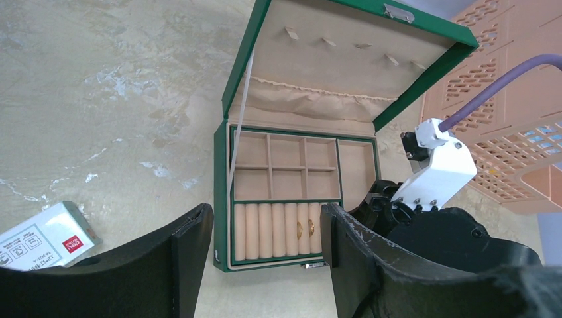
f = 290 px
**If this photo were flipped top to bottom, would the box lid seen at (362, 53) appear to the right or left of the red label seen at (73, 244)?
[A] right
[B] left**
A

**If the photo is revealed on screen with an upward wipe, which of the box lid seen at (362, 53) or the red label seen at (73, 244) shows up first?
[A] the box lid
[B] the red label**
B

**Imagine showing someone this image flipped left-to-right; which object would they see farther left, the red label seen at (73, 244) or the box lid seen at (362, 53)?
[A] the red label
[B] the box lid**
B

**If the image is revealed gradually from the bottom up, which of the red label seen at (73, 244) or the box lid seen at (362, 53) appears first?
[A] the box lid
[B] the red label**
B

